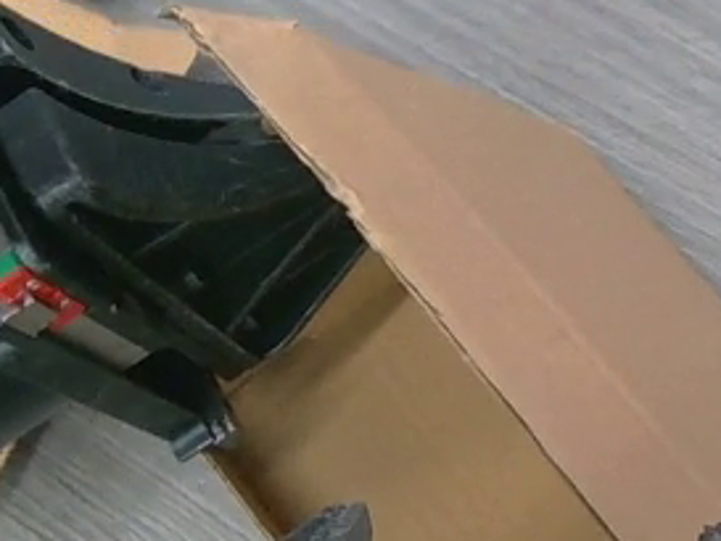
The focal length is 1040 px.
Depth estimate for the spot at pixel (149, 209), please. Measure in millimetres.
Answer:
207 mm.
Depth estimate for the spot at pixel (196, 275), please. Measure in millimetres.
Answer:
242 mm.
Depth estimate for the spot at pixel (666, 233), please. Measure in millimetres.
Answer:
329 mm.
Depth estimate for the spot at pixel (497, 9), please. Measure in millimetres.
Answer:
367 mm.
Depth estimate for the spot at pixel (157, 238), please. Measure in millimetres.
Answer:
222 mm.
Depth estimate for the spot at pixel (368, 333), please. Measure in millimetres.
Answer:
331 mm.
